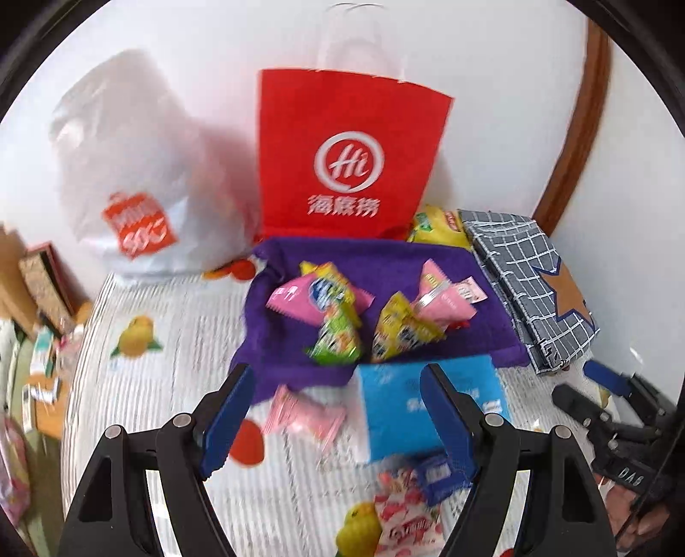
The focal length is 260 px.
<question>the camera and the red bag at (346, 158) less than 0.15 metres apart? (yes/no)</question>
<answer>no</answer>
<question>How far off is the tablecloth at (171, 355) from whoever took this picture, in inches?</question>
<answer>The camera is 10.2 inches from the tablecloth at (171, 355).</answer>
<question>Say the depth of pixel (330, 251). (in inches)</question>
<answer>I'd estimate 15.1 inches.</answer>
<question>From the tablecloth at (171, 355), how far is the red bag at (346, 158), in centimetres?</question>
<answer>approx 31.7 centimetres</answer>
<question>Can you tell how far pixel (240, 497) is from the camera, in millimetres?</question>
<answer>That's 178 millimetres.</answer>
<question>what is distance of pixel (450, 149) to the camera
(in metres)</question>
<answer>0.410 metres or so.</answer>
